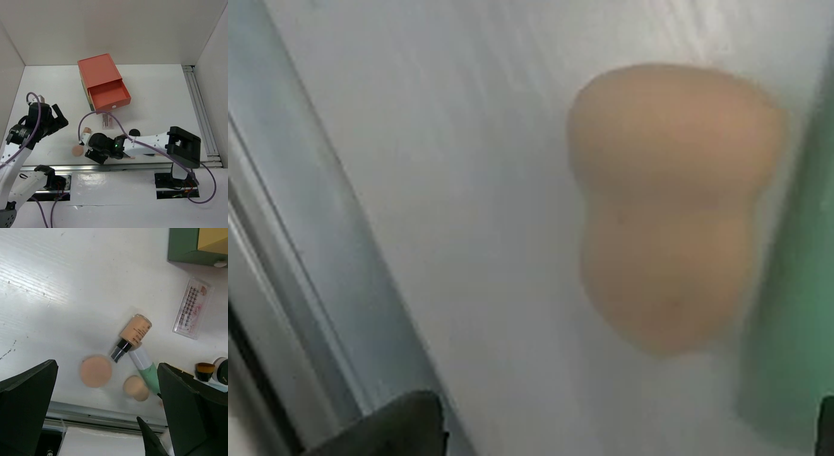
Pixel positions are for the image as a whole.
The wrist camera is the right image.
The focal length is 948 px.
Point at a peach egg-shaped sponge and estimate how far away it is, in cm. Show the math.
Location: (671, 218)
Opposite edges: (679, 66), (679, 353)
Span in pixels = 353 - 66 = 287 px
True span ~ 5.5 cm
Distance from the camera = focal length * true span / span in pixels = 948 * 5.5 / 287 = 18.2 cm
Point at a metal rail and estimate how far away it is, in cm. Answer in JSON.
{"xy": [236, 206], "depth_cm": 20.0}
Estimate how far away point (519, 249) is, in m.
0.199
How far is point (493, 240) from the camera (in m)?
0.198
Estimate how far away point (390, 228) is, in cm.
19.6
